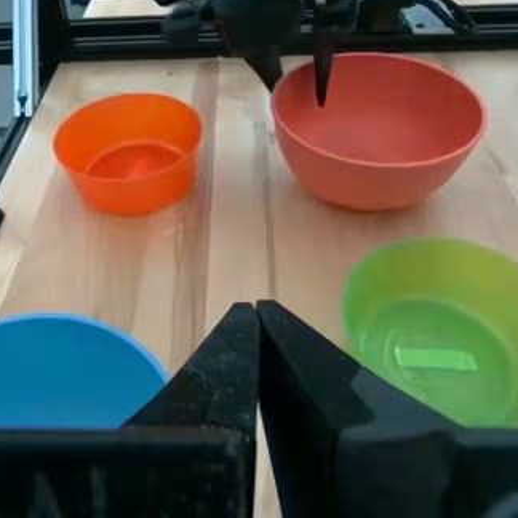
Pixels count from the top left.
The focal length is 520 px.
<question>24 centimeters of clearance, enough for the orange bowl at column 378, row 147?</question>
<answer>yes</answer>
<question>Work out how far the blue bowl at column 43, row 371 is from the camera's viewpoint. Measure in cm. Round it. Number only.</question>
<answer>26</answer>
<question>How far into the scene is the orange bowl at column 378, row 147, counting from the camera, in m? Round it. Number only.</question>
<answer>0.42</answer>
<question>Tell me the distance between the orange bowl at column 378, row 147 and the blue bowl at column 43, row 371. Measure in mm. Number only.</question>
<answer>306</answer>
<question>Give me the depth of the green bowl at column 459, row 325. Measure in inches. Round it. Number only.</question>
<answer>12</answer>
